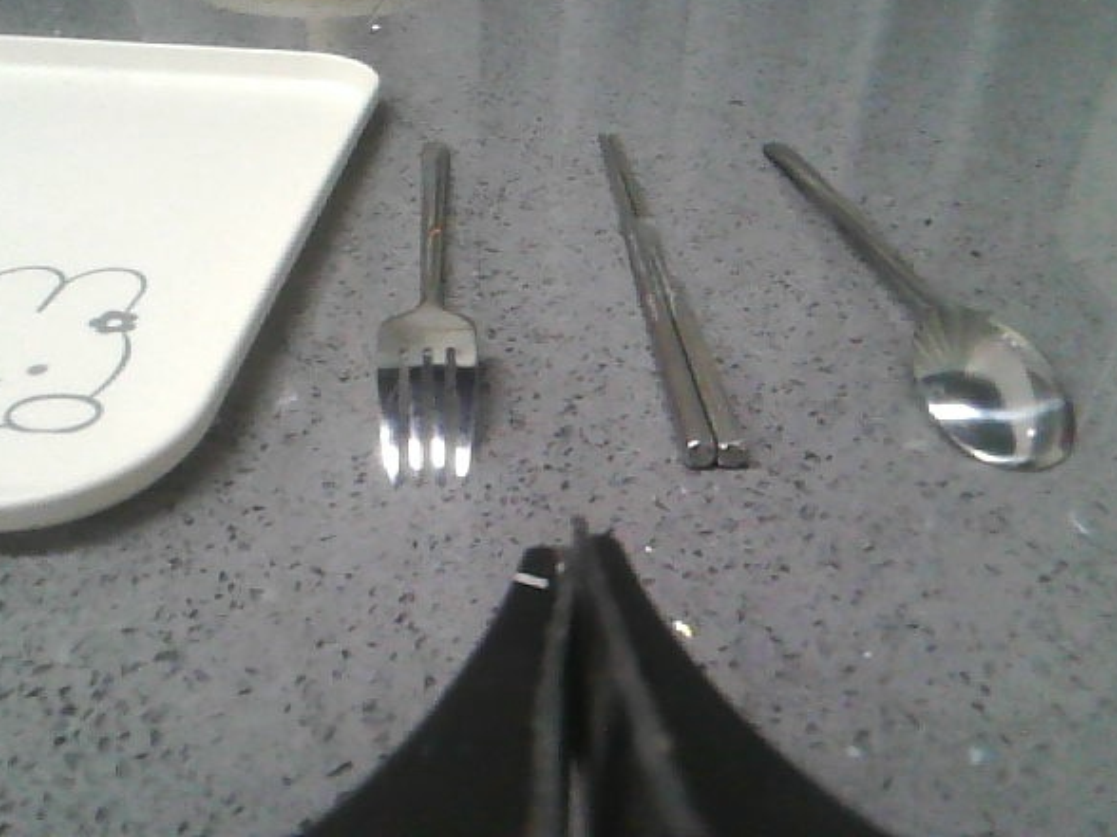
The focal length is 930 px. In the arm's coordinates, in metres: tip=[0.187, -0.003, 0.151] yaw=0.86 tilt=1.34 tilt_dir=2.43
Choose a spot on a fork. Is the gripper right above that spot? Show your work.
Fork: at (430, 334)
Where the gripper would land: (581, 823)
Error right in the picture: about -0.035 m
Error up in the picture: about 0.113 m
Picture right, in the arm's axes = (cos(yaw), sin(yaw)) = (cos(0.86), sin(0.86)) = (0.652, 0.758)
Picture up, in the arm's axes = (-sin(yaw), cos(yaw)) = (-0.758, 0.652)
Move = error right * picture right + error up * picture up = -0.035 * (0.652, 0.758) + 0.113 * (-0.758, 0.652) = (-0.108, 0.047) m
Goal = tip + move = (0.187, -0.003) + (-0.108, 0.047) = (0.079, 0.044) m
Length of the move = sqrt((-0.108)^2 + 0.047^2) = 0.118 m
Lined up (within 0.02 m)? 0.118 >= 0.02, so no
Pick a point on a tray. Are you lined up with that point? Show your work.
Tray: at (126, 247)
Where the gripper would land: (581, 823)
Error right in the picture: about -0.131 m
Error up in the picture: about 0.169 m
Picture right, in the arm's axes = (cos(yaw), sin(yaw)) = (cos(0.86), sin(0.86)) = (0.652, 0.758)
Picture up, in the arm's axes = (-sin(yaw), cos(yaw)) = (-0.758, 0.652)
Move = error right * picture right + error up * picture up = -0.131 * (0.652, 0.758) + 0.169 * (-0.758, 0.652) = (-0.214, 0.011) m
Goal = tip + move = (0.187, -0.003) + (-0.214, 0.011) = (-0.027, 0.008) m
Length of the move = sqrt((-0.214)^2 + 0.011^2) = 0.214 m
Lined up (within 0.02 m)? 0.214 >= 0.02, so no
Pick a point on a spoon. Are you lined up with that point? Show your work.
Spoon: at (946, 334)
Where the gripper would land: (581, 823)
Error right in the picture: about 0.102 m
Error up in the picture: about 0.138 m
Picture right, in the arm's axes = (cos(yaw), sin(yaw)) = (cos(0.86), sin(0.86)) = (0.652, 0.758)
Picture up, in the arm's axes = (-sin(yaw), cos(yaw)) = (-0.758, 0.652)
Move = error right * picture right + error up * picture up = 0.102 * (0.652, 0.758) + 0.138 * (-0.758, 0.652) = (-0.038, 0.167) m
Goal = tip + move = (0.187, -0.003) + (-0.038, 0.167) = (0.149, 0.164) m
Length of the move = sqrt((-0.038)^2 + 0.167^2) = 0.171 m
Lined up (within 0.02 m)? 0.171 >= 0.02, so no
